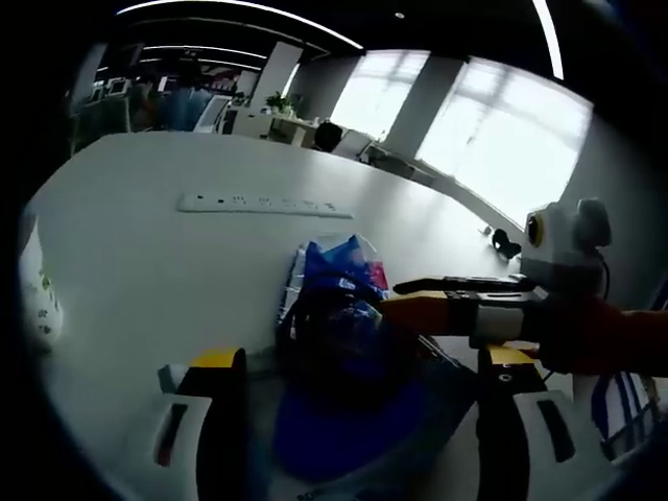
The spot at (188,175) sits 0.284 metres from the camera.
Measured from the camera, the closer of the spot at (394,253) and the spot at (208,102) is the spot at (394,253).
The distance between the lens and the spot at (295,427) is 0.096 metres.
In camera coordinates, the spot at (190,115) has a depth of 1.091 metres.
